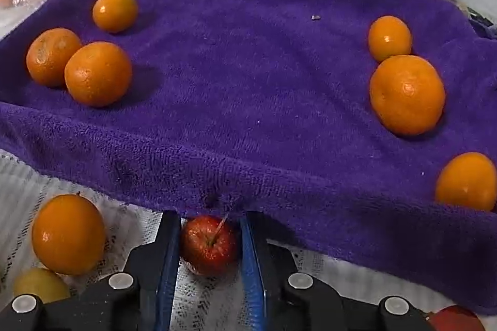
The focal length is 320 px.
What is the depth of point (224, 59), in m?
0.197
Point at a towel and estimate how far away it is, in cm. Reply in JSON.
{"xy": [245, 108], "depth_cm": 16.8}
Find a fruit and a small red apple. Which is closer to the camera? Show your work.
Fruit: at (406, 88), depth ~ 12.8 cm
Small red apple: at (211, 246), depth ~ 10.4 cm
Comparison: 10.4 < 12.8
Closer to the camera: small red apple
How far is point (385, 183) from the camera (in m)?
0.131
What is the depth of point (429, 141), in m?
0.140
